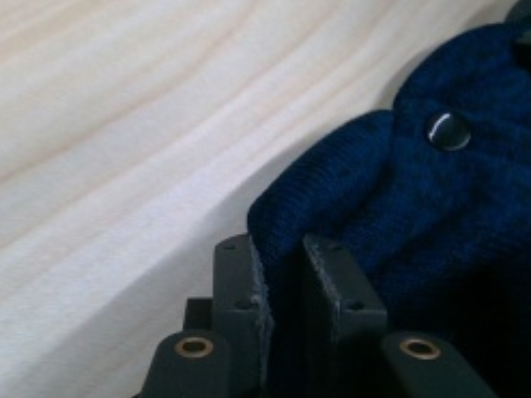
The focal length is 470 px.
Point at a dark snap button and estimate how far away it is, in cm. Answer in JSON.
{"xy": [446, 125], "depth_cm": 11.7}
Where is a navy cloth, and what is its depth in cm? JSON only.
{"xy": [517, 237], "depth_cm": 9.6}
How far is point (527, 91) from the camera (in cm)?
14.1
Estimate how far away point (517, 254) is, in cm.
9.5
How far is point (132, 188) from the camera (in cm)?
12.3
